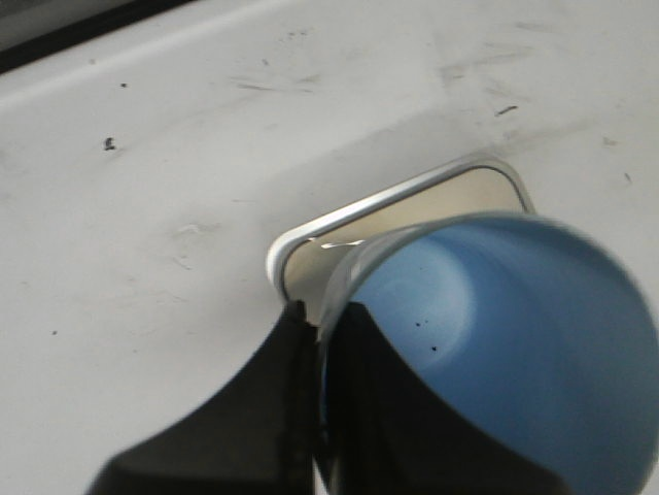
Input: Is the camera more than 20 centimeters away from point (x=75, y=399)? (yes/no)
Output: Yes.
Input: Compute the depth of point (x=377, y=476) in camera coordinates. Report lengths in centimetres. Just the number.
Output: 6.9
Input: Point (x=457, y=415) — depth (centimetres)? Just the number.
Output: 7.6
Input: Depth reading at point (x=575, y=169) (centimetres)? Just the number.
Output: 31.4
